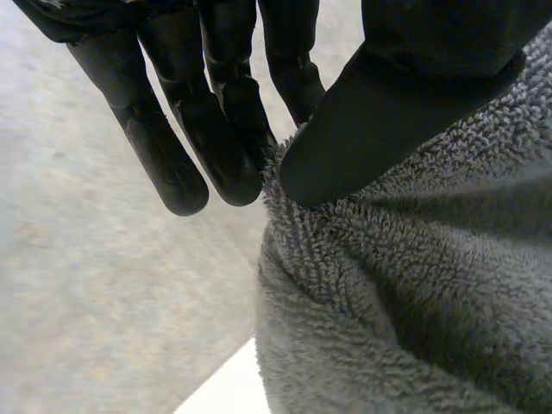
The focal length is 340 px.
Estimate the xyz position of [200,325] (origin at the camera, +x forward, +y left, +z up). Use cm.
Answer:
(64.6, 14.6, -22.2)

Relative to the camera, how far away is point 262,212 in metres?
0.70

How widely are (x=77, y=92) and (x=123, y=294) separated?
0.37 m

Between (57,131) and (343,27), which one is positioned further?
(343,27)

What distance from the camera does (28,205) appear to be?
0.56 meters

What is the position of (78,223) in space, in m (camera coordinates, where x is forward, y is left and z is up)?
(0.585, 0.344, -0.024)

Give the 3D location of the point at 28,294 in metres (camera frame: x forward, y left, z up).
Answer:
(0.554, 0.411, -0.140)

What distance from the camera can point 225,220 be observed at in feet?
2.20

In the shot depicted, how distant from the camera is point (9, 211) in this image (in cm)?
55.2

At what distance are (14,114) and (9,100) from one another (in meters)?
0.02

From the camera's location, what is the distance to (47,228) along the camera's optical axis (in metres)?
0.57

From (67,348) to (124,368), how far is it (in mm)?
101

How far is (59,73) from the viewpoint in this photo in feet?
1.93

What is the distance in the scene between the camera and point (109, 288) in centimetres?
59.6

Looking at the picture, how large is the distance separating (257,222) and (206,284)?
0.518 ft

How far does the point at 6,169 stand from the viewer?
0.55 m

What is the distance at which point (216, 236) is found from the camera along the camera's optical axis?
664mm

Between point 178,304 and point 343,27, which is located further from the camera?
point 343,27

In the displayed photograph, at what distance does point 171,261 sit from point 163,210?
9.6 cm

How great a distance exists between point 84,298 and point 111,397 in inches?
7.09
